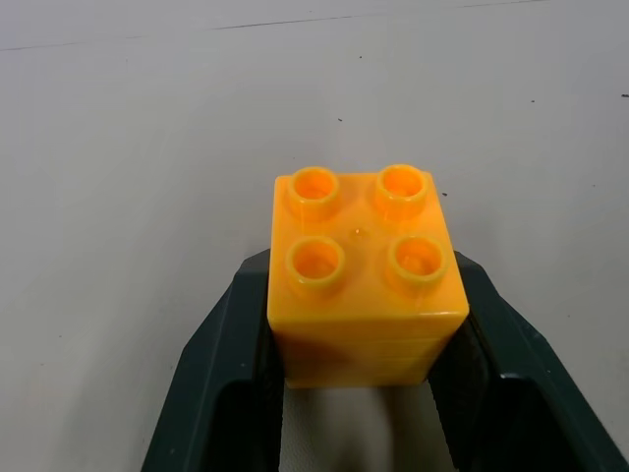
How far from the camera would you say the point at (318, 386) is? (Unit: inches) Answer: Approximately 3.3 inches.
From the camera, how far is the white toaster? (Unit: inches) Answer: I can't answer that: there isn't a white toaster in the photo.
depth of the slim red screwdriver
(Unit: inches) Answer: This image doesn't seem to have a slim red screwdriver in it.
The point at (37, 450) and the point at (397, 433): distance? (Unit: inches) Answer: Approximately 3.1 inches.
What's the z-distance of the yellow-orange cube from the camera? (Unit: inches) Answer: Approximately 2.6 inches.
